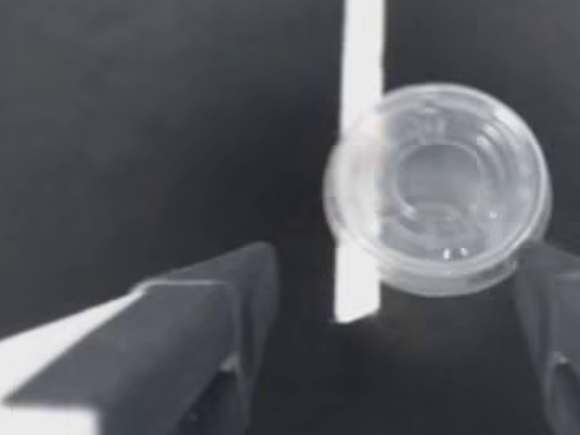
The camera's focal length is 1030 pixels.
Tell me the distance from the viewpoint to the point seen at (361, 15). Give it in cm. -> about 25.1cm
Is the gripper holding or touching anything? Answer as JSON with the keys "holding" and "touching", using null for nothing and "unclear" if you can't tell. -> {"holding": null, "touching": "unclear"}
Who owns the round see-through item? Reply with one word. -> Unknown
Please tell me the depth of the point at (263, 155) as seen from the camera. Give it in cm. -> about 23.7cm
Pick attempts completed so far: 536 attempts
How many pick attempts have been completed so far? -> 536 attempts
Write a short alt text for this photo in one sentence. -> A clear round plastic container sits over a white stripe on a dark surface, between two gripper fingers.
